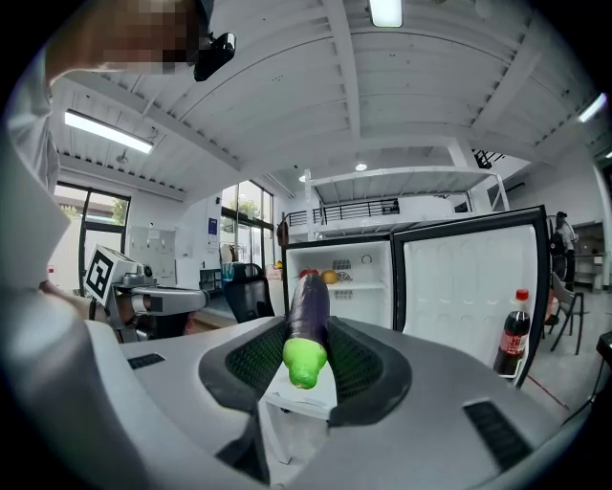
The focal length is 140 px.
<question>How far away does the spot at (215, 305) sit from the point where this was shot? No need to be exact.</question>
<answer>2.6 metres</answer>
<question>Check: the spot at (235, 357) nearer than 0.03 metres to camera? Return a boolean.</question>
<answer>False</answer>
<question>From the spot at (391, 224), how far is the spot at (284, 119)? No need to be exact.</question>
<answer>1.7 metres</answer>
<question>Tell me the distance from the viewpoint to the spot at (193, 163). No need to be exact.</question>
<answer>1.9 metres</answer>
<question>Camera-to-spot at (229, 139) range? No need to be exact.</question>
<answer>1.6 metres</answer>
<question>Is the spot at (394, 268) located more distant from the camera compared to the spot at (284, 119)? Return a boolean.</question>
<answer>False</answer>
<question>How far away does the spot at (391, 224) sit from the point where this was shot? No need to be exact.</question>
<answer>1.1 metres</answer>
